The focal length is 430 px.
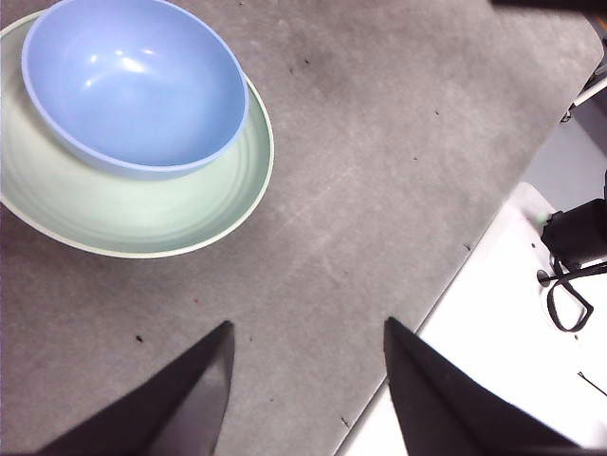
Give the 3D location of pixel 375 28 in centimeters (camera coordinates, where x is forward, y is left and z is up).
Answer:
(50.0, -7.4, 23.1)

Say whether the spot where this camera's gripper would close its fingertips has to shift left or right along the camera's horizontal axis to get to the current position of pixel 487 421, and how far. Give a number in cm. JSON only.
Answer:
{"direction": "right", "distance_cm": 2.9}

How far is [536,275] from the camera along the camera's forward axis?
1.577ft

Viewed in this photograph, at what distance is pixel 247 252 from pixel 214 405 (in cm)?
23.4

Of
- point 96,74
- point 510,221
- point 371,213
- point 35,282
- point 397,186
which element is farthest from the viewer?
point 510,221

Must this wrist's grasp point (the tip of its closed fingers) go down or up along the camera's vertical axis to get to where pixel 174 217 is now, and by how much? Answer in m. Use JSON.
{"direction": "up", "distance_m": 0.038}

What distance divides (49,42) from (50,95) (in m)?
0.032

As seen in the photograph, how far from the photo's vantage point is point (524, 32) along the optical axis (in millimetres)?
666

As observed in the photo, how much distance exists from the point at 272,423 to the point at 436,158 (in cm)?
32.0

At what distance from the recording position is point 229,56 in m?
0.317

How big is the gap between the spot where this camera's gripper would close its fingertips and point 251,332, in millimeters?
200

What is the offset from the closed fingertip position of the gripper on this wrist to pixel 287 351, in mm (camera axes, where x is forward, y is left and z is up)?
(197, 18, -61)

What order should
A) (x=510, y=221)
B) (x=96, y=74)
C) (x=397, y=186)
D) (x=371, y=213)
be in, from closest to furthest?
(x=96, y=74)
(x=371, y=213)
(x=397, y=186)
(x=510, y=221)

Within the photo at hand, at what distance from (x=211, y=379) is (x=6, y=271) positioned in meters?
0.224

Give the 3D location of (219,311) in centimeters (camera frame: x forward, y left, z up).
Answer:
(30.8, 6.5, -5.9)

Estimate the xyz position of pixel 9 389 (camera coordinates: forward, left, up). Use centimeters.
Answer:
(23.9, 16.7, -8.9)

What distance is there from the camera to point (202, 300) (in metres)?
0.305

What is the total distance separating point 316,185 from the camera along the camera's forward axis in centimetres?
38.5

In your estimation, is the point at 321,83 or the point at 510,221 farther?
the point at 510,221

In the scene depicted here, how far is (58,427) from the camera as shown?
0.798 feet

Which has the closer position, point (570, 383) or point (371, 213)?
point (371, 213)

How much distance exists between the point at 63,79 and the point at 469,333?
38.9cm

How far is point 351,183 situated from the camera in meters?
0.404

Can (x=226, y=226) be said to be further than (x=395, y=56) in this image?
No

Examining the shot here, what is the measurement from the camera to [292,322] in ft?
1.081

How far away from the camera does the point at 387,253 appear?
1.297 ft

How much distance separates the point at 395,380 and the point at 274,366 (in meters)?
0.218
